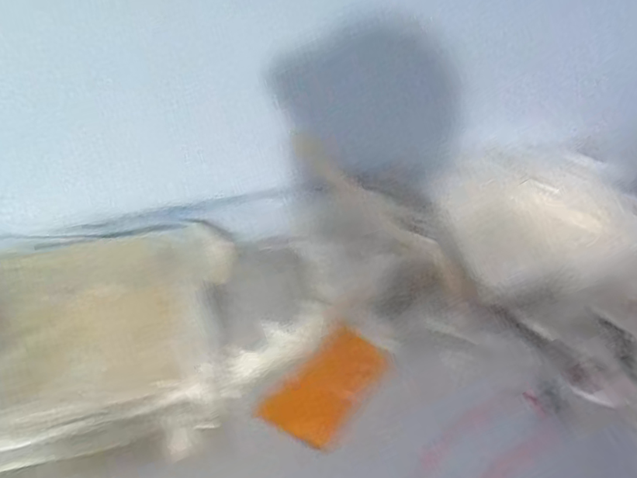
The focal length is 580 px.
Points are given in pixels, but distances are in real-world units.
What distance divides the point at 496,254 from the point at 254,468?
19.06 inches

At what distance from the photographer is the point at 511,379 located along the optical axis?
82.9 centimetres

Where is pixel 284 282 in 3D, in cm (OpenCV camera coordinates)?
(-5.3, 6.8, 89.5)

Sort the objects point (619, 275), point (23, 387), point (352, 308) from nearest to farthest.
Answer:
point (23, 387)
point (352, 308)
point (619, 275)

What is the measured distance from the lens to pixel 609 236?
0.971 metres

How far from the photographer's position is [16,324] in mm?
819

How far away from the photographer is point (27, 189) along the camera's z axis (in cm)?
83.4

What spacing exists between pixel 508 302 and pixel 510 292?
1.5 cm

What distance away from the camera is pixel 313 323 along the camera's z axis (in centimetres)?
86.7

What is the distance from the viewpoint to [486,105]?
1.034m

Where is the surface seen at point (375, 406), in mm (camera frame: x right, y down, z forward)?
(82, 240, 819)

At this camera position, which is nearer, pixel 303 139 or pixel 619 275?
pixel 303 139

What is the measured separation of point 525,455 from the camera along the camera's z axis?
30.55 inches

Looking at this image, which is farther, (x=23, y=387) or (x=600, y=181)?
(x=600, y=181)

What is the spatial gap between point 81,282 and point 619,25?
1.006 metres

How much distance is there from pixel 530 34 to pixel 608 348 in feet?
1.863

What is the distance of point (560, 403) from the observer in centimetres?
81.7

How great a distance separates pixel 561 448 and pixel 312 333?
38.1cm

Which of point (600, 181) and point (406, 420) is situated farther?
point (600, 181)

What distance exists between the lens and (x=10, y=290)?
0.847m

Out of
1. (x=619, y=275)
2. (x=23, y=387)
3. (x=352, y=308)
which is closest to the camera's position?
(x=23, y=387)

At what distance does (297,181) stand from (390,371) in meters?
0.316

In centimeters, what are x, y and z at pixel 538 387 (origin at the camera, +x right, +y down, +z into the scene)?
(31.8, 21.5, 82.6)
